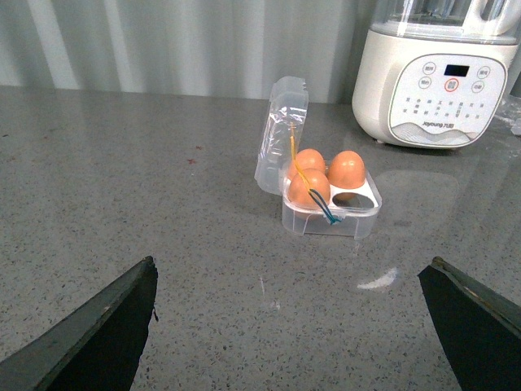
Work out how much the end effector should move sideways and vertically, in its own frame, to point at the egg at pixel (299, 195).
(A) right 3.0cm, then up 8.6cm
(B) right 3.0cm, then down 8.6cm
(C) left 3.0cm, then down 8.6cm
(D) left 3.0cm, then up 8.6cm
(B) right 3.0cm, then down 8.6cm
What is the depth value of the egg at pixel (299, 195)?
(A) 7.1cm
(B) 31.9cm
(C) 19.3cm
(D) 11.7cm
(B) 31.9cm
